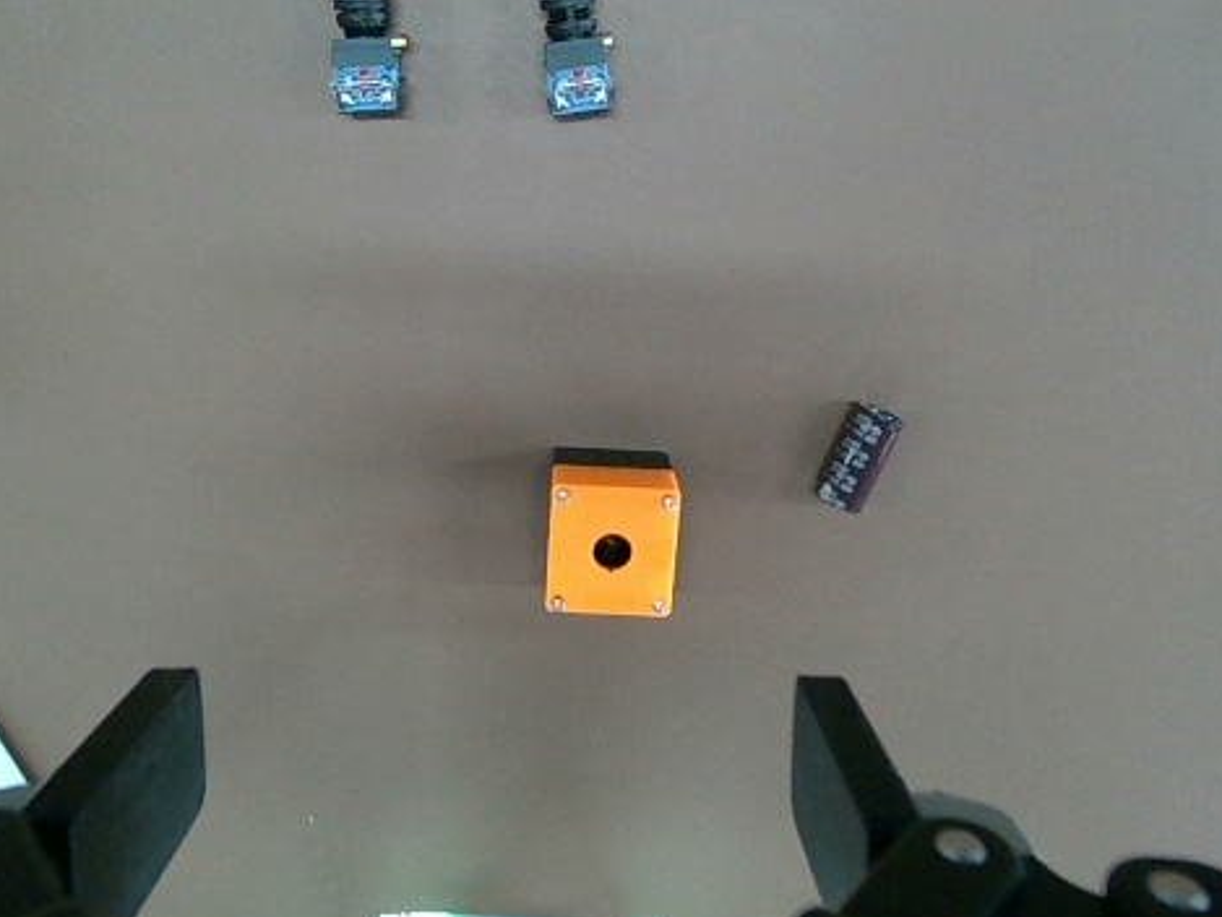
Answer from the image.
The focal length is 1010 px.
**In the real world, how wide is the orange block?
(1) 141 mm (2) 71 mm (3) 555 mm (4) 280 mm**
(2)

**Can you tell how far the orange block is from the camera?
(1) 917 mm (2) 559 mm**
(2)

